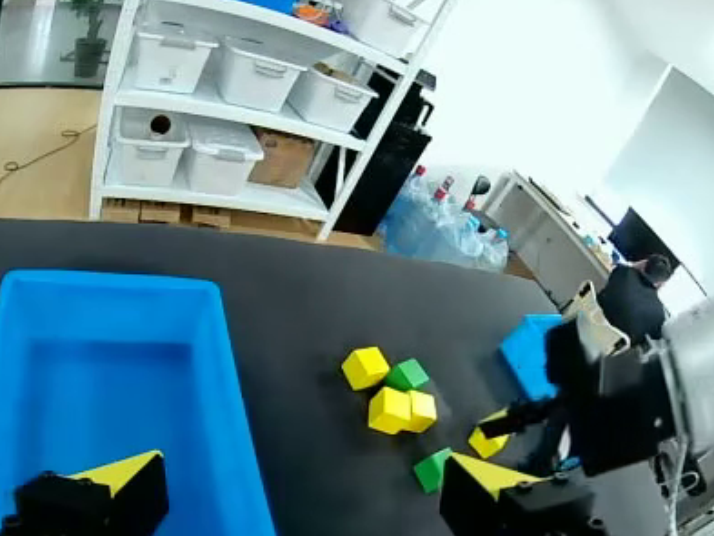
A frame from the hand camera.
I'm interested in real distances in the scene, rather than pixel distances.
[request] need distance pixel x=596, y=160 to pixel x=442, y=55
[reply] Close to 211.2 cm.
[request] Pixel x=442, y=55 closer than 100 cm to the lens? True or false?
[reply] False.
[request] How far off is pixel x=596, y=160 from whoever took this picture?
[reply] Estimated at 311.4 cm.
